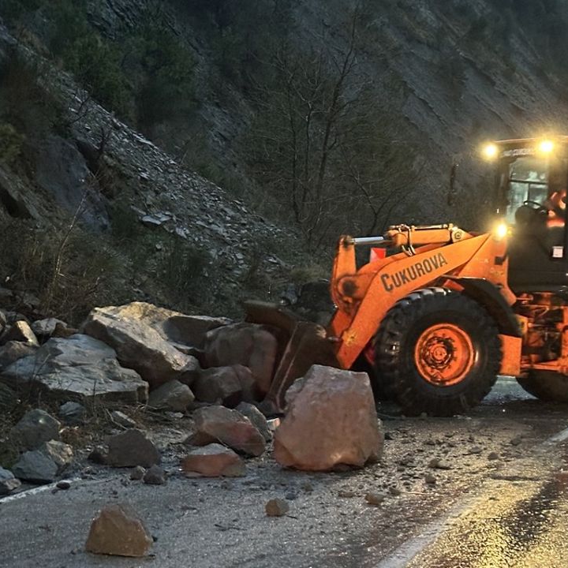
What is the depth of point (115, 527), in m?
4.852
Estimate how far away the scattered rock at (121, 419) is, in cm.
836.7
